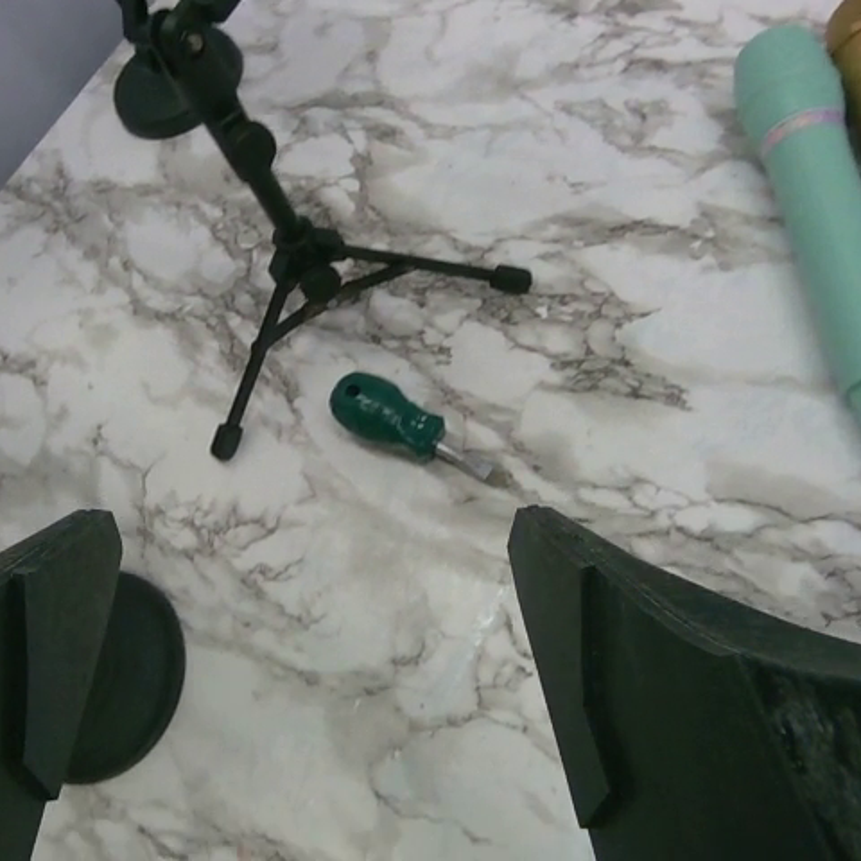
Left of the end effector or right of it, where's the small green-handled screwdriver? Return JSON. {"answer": "right"}
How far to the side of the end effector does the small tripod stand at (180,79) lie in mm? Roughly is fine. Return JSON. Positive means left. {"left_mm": 55}
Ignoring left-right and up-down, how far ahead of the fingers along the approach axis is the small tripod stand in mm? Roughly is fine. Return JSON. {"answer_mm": 200}
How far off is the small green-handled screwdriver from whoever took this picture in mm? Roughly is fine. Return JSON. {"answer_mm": 356}
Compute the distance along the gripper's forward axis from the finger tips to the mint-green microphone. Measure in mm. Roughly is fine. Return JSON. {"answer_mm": 269}
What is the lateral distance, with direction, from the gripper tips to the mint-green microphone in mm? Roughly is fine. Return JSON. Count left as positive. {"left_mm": -230}
